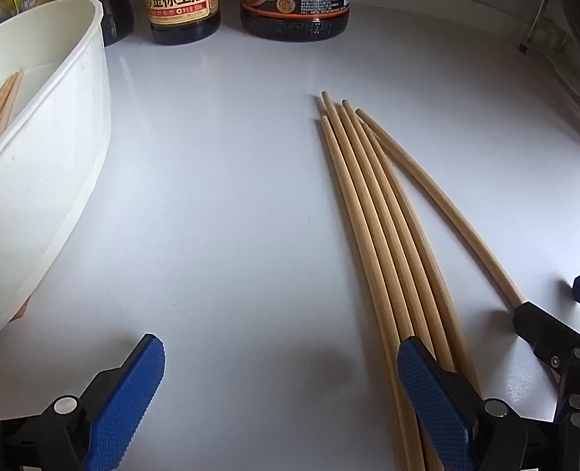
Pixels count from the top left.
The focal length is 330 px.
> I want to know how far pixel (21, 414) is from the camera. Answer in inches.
around 3.9 in
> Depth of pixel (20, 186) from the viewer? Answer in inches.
around 3.5 in
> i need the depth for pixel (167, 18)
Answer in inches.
around 8.7 in
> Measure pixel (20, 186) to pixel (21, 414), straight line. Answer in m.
around 0.106 m
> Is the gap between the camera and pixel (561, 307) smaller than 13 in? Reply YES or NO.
YES
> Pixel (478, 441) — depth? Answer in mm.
around 61 mm
